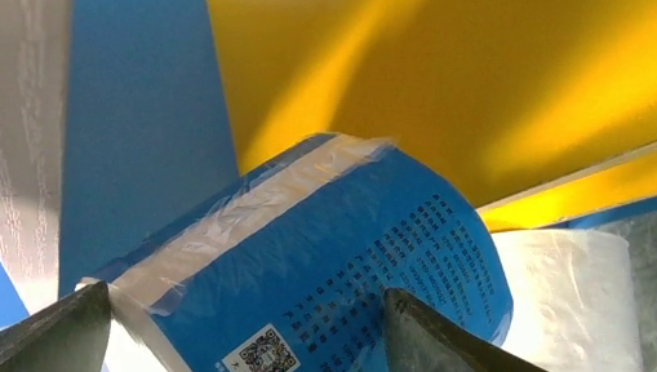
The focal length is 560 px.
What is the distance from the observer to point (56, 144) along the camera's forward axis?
0.06 metres

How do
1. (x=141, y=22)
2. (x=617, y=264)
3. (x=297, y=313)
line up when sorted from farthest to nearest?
(x=141, y=22) → (x=617, y=264) → (x=297, y=313)

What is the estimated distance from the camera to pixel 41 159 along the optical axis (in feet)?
0.20

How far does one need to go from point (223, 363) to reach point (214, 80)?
0.884 ft

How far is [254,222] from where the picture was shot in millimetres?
148

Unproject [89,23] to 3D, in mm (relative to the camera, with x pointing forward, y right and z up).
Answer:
(335, -146, 99)

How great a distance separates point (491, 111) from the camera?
0.17 m

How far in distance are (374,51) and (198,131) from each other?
165 mm

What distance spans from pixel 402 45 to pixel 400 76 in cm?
1.0

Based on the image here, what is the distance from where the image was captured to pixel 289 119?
28.5 centimetres

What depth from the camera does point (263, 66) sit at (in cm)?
30.6

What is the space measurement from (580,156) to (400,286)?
0.177ft

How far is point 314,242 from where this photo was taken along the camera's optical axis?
0.479ft

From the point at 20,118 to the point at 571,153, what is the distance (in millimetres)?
130

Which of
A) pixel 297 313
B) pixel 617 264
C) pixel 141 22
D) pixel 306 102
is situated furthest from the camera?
pixel 141 22

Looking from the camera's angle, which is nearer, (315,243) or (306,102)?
(315,243)

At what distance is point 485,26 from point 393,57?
0.04 m

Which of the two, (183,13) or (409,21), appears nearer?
(409,21)

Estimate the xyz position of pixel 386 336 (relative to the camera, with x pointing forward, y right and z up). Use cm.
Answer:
(14.1, 1.4, -3.8)

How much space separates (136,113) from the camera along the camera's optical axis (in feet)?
1.09

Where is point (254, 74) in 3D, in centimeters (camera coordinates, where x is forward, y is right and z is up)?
(31.9, -4.2, 6.3)

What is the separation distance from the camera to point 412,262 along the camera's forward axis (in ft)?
0.50

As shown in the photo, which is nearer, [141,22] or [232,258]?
[232,258]
